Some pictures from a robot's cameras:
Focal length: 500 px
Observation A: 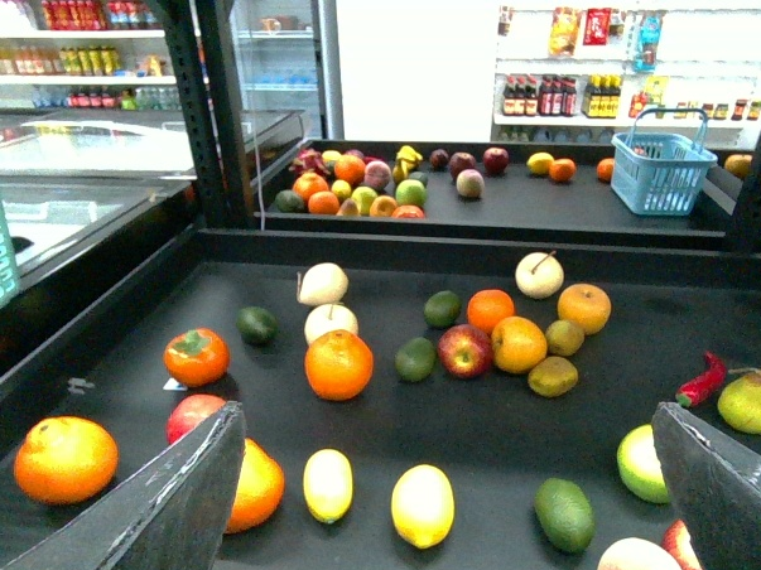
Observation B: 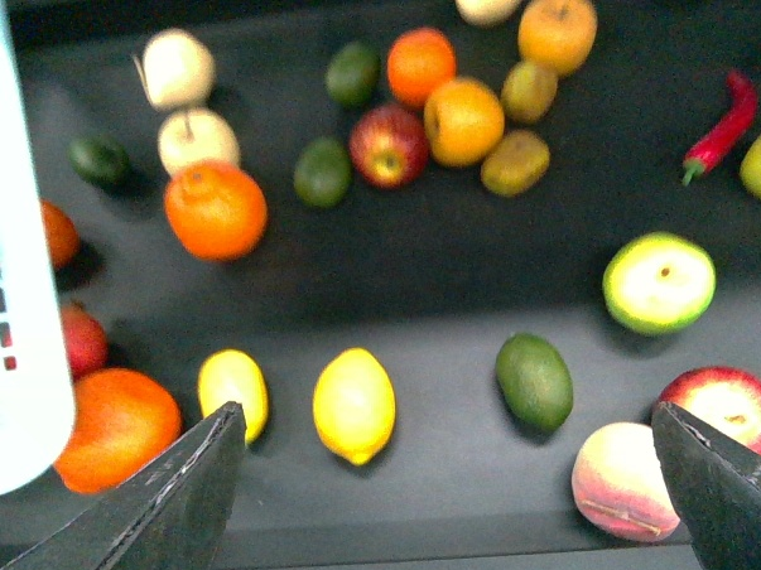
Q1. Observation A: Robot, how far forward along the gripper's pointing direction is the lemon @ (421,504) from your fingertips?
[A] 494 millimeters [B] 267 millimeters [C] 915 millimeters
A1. B

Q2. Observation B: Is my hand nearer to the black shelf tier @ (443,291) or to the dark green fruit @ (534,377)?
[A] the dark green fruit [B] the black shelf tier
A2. A

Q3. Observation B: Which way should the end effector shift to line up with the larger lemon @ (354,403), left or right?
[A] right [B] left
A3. B

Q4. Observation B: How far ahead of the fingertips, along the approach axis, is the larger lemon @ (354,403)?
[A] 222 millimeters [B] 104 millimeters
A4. A

